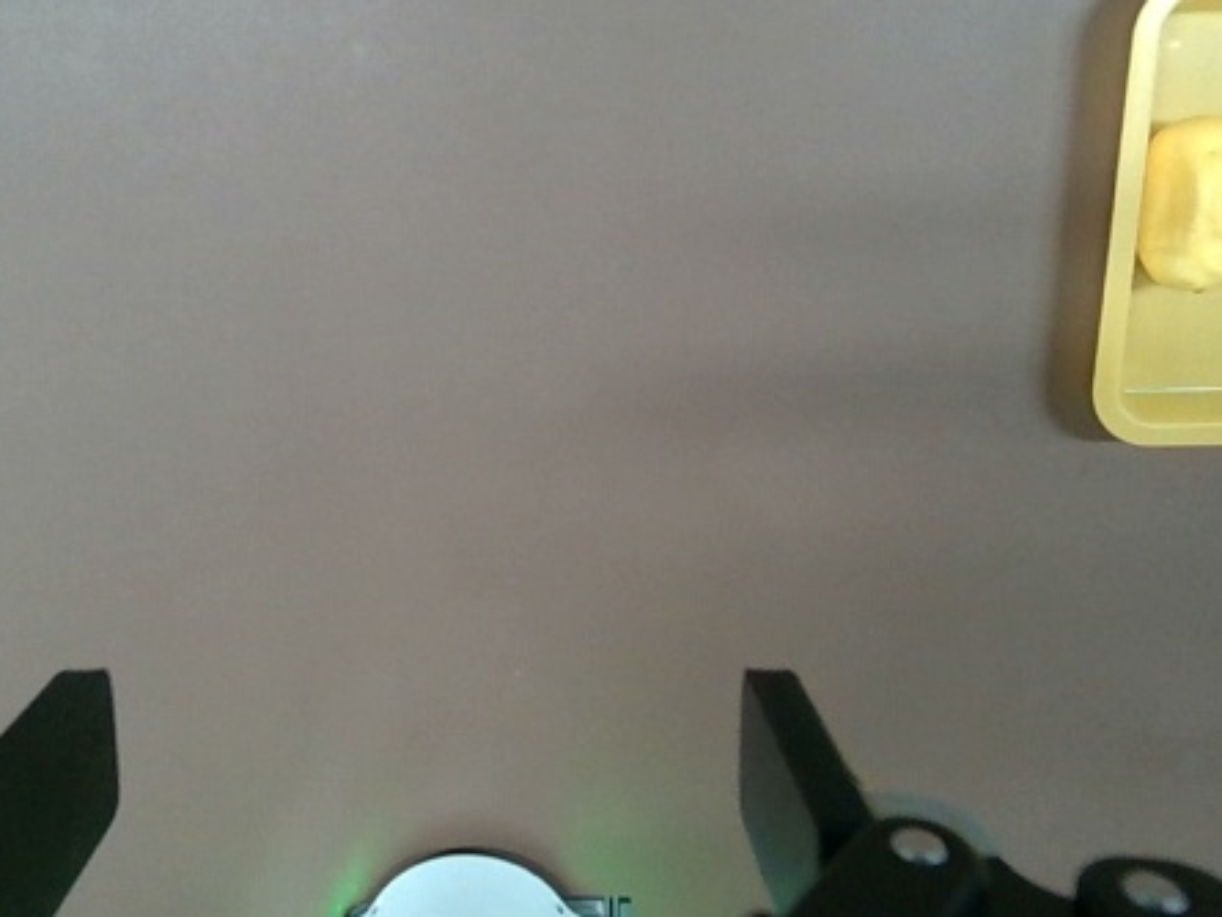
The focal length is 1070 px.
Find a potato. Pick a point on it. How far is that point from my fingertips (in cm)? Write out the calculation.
Where the fingertips would meet: pixel (430, 740), depth ≈ 16.4 cm
Potato: pixel (1212, 174), depth ≈ 55.0 cm
Ahead = object depth − fingertip depth = 55.0 − 16.4 = 38.6 cm
Right of the fingertips ≈ 38.3 cm
Down from the fingertips ≈ -14.8 cm
Total distance = √(ahead² + right² + down²) = √(38.6² + 38.3² + (-14.8)²) = 56.4 cm
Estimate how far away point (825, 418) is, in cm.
62.8
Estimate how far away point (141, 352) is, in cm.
64.0
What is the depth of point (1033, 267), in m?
0.602
